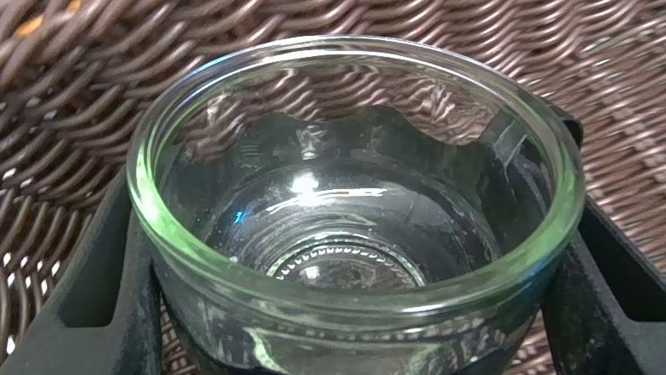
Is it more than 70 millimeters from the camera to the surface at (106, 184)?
Yes
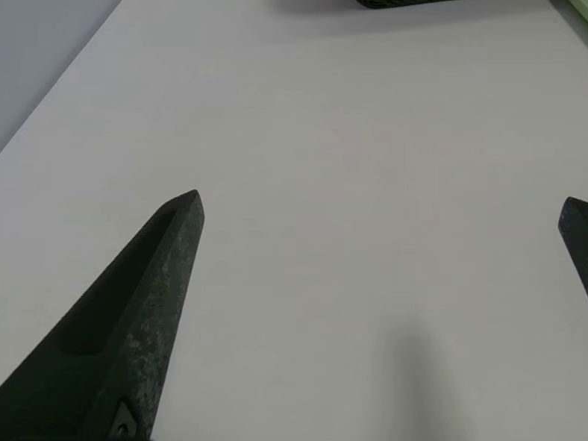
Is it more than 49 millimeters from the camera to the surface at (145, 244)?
Yes
